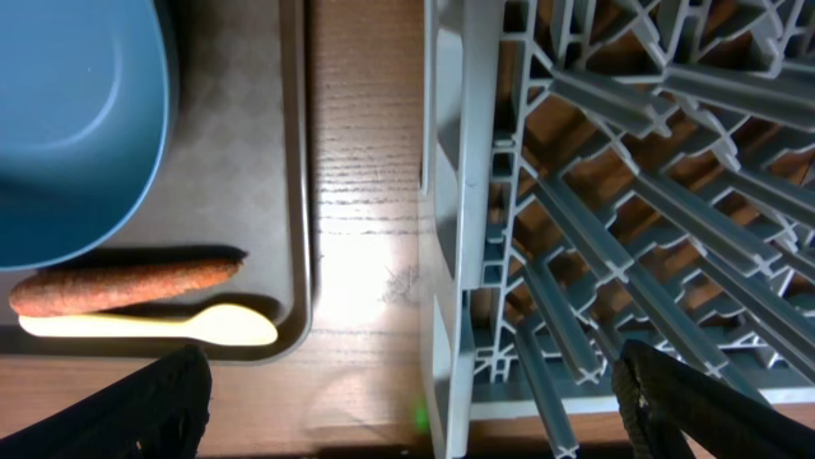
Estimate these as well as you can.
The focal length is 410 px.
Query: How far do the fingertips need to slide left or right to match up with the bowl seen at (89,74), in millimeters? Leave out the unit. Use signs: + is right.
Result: -148
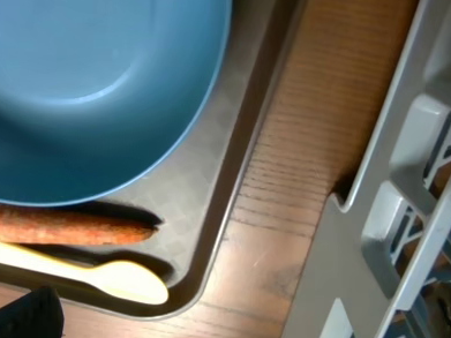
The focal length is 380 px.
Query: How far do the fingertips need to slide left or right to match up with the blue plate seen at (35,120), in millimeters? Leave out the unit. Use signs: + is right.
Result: -120
